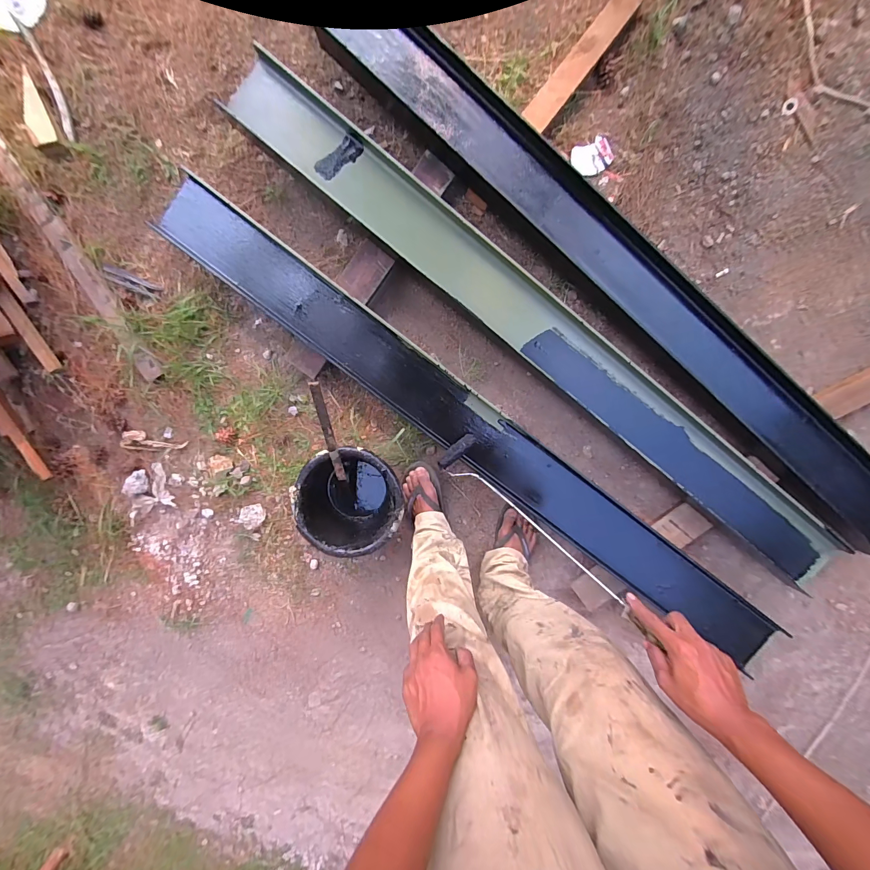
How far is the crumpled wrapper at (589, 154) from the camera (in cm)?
91.1
